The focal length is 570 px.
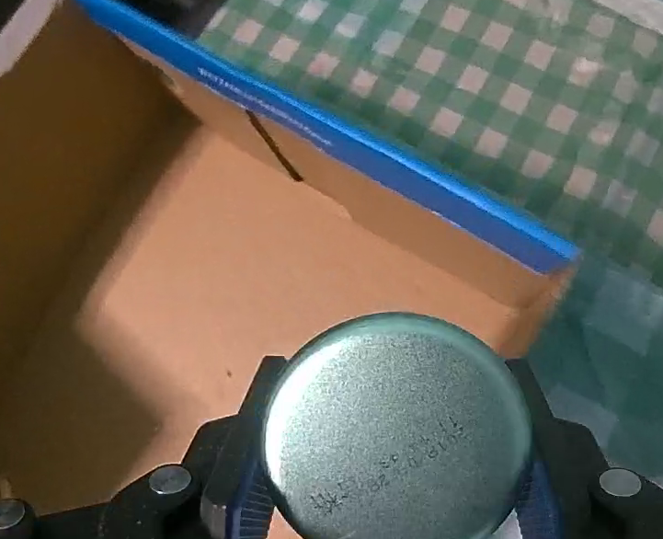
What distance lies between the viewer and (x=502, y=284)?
0.215 meters

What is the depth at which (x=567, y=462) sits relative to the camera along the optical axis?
80 mm

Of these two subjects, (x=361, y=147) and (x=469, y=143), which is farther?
(x=469, y=143)

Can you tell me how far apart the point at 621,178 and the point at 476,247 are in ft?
1.527

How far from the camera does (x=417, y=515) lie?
0.082 meters

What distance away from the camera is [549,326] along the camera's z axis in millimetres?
243

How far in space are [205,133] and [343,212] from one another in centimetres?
9.1

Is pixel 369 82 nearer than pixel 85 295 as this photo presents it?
No

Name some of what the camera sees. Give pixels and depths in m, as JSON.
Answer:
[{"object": "cardboard box", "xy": [114, 337], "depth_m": 0.283}, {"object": "round metal tin", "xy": [396, 444], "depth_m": 0.084}]

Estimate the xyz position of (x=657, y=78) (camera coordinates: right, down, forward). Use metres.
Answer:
(0.384, -0.224, 0.564)

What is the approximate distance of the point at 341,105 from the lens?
67.8 centimetres

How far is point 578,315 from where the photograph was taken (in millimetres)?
241

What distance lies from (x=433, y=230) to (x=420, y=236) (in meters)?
0.022

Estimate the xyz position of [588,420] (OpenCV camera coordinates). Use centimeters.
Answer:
(11.4, 7.0, 23.2)

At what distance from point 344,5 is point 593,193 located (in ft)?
1.336

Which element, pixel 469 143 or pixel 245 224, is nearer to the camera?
pixel 245 224

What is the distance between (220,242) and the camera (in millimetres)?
283

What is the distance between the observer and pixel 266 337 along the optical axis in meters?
0.268
